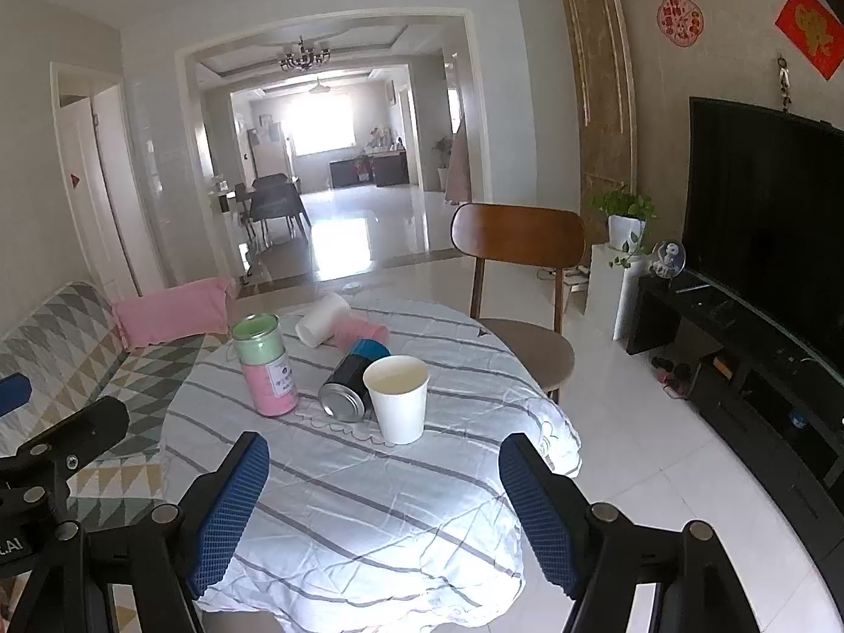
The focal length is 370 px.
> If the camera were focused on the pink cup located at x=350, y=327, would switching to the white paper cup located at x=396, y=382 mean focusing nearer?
Yes
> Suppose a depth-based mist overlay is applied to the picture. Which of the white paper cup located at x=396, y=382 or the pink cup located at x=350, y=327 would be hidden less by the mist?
The white paper cup
